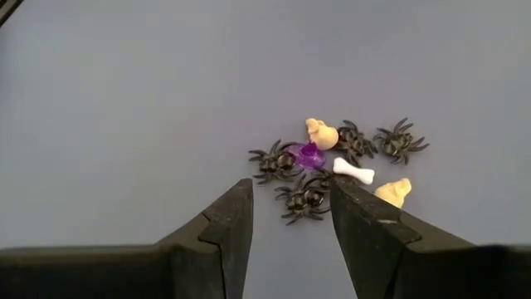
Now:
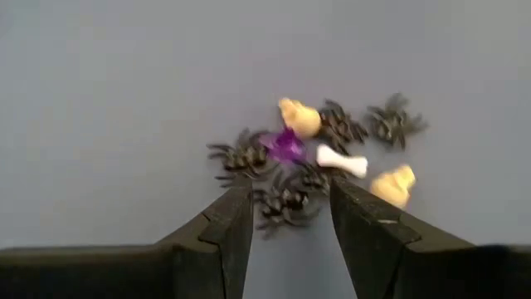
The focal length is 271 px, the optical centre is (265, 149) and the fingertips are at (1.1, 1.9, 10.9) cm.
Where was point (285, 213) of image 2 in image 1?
[305, 207]
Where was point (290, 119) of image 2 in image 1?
[314, 134]
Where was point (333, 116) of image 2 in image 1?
[349, 134]
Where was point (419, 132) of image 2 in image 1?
[421, 151]
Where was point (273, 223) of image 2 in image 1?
[295, 215]
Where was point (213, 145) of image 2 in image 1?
[253, 151]
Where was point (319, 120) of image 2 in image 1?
[337, 136]
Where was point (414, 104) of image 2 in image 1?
[418, 127]
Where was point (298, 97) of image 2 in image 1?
[321, 116]
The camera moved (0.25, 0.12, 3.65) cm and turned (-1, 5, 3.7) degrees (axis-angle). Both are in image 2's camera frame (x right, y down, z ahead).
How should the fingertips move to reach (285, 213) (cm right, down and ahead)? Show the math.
In image 1: (305, 207)
Lens distortion: small
Without the rotation = (305, 207) rotated by (1, -5, -3.7) degrees = (284, 200)
Disparity in y = 200 - 213 = -13 px
Pixels from centre = 200 - 149 = 51 px
Depth = (focal length * move down - pixels from centre * move ahead) / disparity = (271 * 0.12 - 51 * 3.65) / (-13) = (32.52 - 186.15) / (-13) = -153.63 / (-13) = 11.8 cm
Right of the camera = (x - centre x) * depth / focal length = (285 - 265) * 11.8 / 271 = 0.9 cm
Down from the camera = (y - centre y) * depth / focal length = (213 - 149) * 11.8 / 271 = 2.8 cm
From the fingertips = (right, down, depth) - fingertips = (0.9, 2.8, 11.8) - (1.1, 1.9, 10.9) = (-0.2, 0.9, 0.9) cm
Would closing now pinch that exact spot? maybe
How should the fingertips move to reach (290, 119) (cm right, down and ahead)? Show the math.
In image 1: (314, 134)
Lens distortion: small
Without the rotation = (314, 134) rotated by (1, -5, -3.7) degrees = (289, 127)
Disparity in y = 127 - 119 = 8 px, too small to triangulate
Estimated depth ~ 12.7 cm
Right of the camera = (x - centre x) * depth / focal length = (290 - 265) * 12.7 / 271 = 1.2 cm
Down from the camera = (y - centre y) * depth / focal length = (119 - 149) * 12.7 / 271 = -1.4 cm
From the fingertips = (right, down, depth) - fingertips = (1.2, -1.4, 12.7) - (1.1, 1.9, 10.9) = (0.1, -3.3, 1.8) cm
Would closing now pinch that exact spot? no
